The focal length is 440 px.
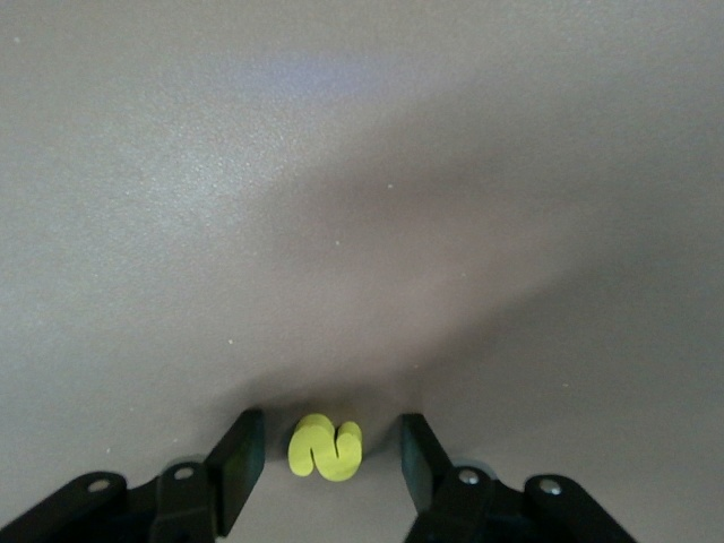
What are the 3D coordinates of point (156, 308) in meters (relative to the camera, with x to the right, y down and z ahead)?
(-0.070, 0.012, 0.146)

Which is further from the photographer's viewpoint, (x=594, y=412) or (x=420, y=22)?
(x=594, y=412)

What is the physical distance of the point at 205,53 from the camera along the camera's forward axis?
13.0cm

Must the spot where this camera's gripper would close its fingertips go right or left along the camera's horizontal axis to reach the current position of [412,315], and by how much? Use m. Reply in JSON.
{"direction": "right", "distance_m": 0.026}

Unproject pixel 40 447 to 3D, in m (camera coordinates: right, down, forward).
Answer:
(-0.119, 0.064, 0.159)

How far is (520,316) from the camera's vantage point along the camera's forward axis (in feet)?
0.468

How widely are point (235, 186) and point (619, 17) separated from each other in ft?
0.404

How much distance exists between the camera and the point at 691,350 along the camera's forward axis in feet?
0.470

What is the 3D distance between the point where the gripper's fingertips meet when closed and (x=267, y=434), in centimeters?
2.6

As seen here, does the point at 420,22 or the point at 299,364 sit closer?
the point at 420,22

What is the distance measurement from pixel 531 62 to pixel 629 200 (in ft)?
0.170

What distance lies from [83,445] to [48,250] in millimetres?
72

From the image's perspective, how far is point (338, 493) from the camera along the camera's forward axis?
0.158 m

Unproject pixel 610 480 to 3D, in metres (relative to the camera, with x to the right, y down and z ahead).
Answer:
(0.087, 0.073, 0.154)

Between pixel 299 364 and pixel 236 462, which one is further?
pixel 299 364

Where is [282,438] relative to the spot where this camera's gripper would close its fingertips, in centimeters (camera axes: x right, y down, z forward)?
(-1.8, -0.1, -0.9)

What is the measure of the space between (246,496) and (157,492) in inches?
1.26

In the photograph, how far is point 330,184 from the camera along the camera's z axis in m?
0.136

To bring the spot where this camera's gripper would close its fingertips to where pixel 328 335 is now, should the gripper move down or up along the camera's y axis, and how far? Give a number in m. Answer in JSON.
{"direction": "up", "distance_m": 0.039}

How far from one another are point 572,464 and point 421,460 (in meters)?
0.067

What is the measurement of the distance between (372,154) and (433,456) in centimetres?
9.0

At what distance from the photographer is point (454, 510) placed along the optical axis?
9.6 cm

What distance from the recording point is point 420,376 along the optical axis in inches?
5.83

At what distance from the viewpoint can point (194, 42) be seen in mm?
129

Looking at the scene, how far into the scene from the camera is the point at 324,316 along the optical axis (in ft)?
0.475
